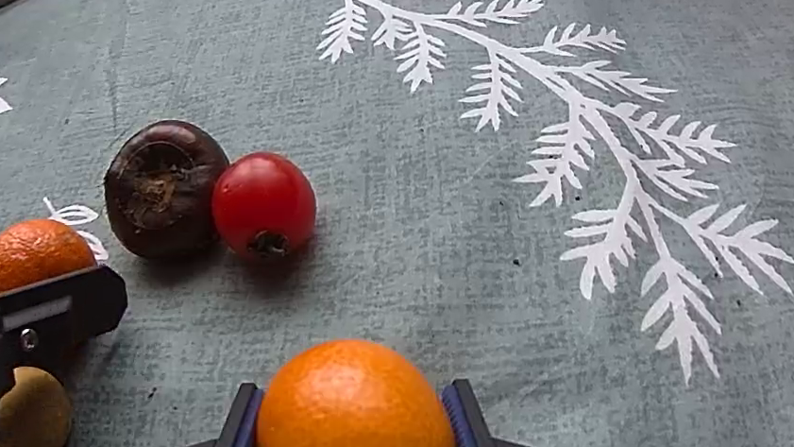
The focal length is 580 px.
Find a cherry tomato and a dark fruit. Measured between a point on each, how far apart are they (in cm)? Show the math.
Cherry tomato: at (262, 199), depth ~ 15.1 cm
Dark fruit: at (162, 174), depth ~ 16.6 cm
Difference across the image ~ 3.4 cm
Depth difference = 16.6 - 15.1 = 1.5 cm
Straight-line distance = sqrt(difference across the image**2 + depth difference**2) = sqrt(3.4**2 + 1.5**2) = 3.7 cm
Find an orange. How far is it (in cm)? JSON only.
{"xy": [351, 429], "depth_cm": 9.3}
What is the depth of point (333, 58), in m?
0.223
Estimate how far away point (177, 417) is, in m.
0.139
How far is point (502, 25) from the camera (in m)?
0.216
